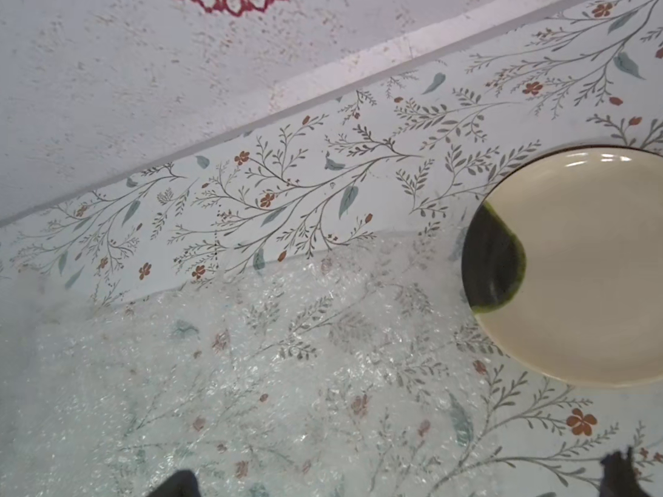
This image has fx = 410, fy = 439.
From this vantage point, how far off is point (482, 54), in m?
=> 0.370 metres
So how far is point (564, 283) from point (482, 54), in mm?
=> 231 millimetres
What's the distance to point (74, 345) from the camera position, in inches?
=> 17.9 inches
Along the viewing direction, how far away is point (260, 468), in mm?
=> 292 millimetres
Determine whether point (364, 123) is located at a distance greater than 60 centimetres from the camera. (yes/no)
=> no
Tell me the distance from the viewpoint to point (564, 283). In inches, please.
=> 9.5 inches
